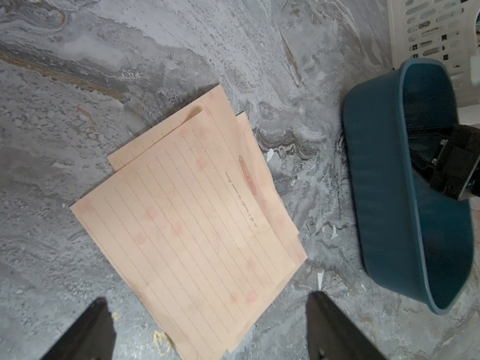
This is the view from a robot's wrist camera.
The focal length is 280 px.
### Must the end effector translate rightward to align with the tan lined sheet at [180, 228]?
no

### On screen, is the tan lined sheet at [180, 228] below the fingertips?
no

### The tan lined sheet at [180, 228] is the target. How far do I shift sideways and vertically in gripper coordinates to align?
0.021 metres to the left; 0.044 metres down

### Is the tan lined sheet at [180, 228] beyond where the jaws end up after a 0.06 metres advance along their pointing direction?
yes

